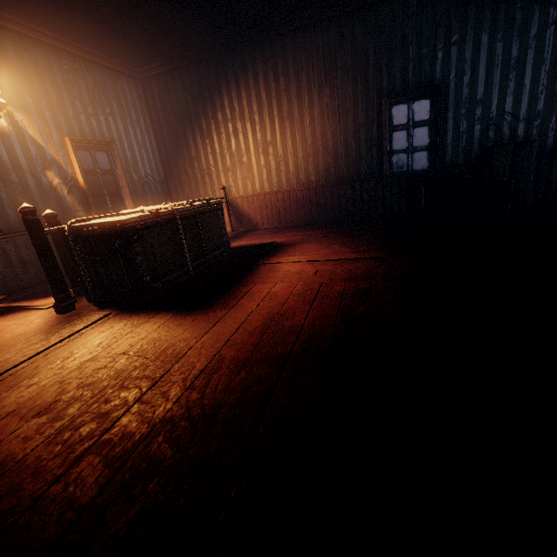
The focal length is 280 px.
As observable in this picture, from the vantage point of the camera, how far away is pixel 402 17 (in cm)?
489

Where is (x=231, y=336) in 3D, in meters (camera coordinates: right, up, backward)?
(-0.35, -0.43, -2.06)

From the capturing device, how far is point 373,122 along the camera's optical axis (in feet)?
18.2

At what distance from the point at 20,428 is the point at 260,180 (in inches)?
241

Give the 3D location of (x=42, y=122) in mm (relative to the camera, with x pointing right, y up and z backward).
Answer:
(-3954, 2614, -4660)

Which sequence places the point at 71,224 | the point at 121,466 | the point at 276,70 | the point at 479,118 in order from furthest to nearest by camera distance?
the point at 276,70, the point at 479,118, the point at 71,224, the point at 121,466

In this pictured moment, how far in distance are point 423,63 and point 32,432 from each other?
7034 millimetres

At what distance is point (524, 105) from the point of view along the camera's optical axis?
15.8 ft

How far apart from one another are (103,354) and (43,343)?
2.38ft

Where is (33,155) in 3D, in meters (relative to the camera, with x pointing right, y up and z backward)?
(-3.99, 2.00, -4.53)

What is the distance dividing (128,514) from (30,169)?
5576 millimetres

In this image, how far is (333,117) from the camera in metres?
5.73

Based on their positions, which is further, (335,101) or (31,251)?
(335,101)

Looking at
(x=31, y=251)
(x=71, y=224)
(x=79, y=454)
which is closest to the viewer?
(x=79, y=454)

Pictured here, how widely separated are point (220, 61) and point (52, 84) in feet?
10.5

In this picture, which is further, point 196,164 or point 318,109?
point 196,164

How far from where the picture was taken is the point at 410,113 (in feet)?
17.5

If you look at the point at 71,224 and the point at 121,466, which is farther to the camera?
the point at 71,224

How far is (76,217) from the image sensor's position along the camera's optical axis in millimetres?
5152

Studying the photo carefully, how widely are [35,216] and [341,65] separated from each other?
5687 millimetres

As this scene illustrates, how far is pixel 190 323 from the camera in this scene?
238 cm

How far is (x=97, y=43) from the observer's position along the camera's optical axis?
5242mm

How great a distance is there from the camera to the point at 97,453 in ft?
4.06
